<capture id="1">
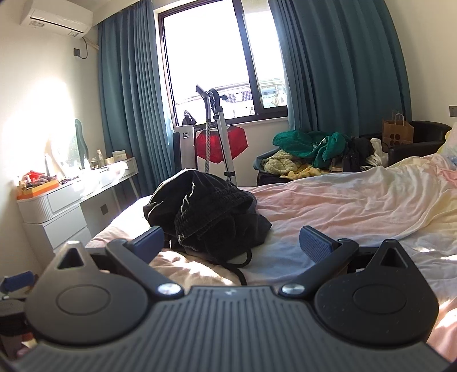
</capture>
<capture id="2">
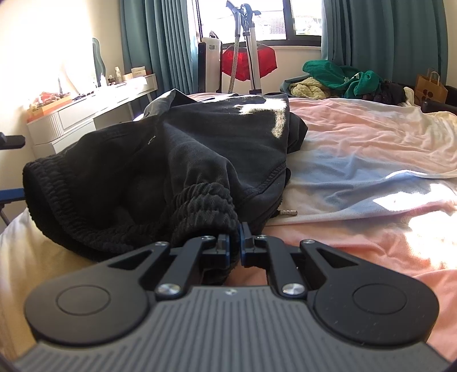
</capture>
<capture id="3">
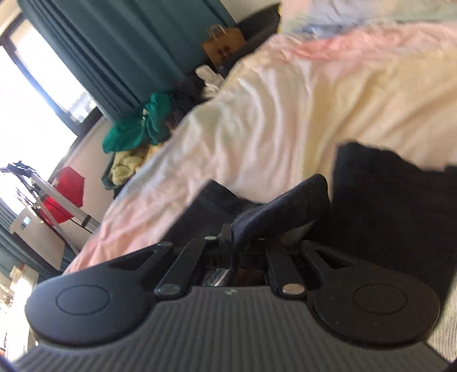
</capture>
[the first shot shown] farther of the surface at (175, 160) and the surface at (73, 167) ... surface at (73, 167)
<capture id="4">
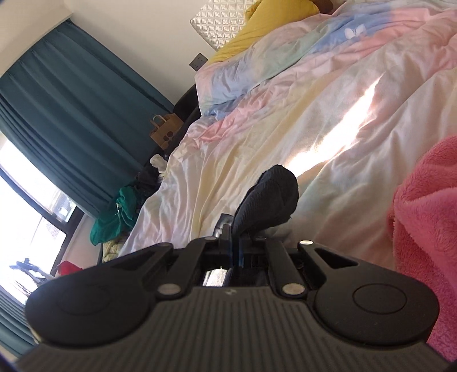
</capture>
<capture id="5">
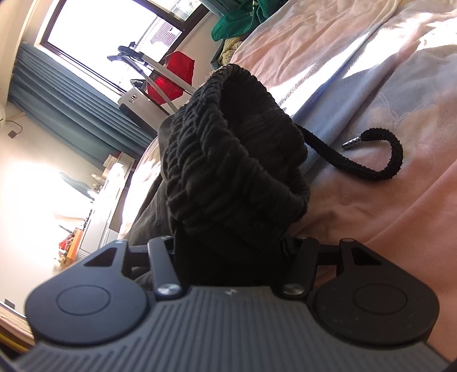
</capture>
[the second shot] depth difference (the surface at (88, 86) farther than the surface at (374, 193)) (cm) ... 110
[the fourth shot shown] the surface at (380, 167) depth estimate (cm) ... 19
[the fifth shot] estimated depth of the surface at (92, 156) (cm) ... 189
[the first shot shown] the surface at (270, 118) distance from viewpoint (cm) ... 187
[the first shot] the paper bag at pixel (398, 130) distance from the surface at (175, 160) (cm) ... 170
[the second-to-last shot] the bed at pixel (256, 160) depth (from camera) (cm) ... 40
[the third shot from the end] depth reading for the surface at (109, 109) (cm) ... 124
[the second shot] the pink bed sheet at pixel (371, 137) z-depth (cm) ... 42
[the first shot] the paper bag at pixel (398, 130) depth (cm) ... 131
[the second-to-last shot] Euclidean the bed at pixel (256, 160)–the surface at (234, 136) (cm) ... 19
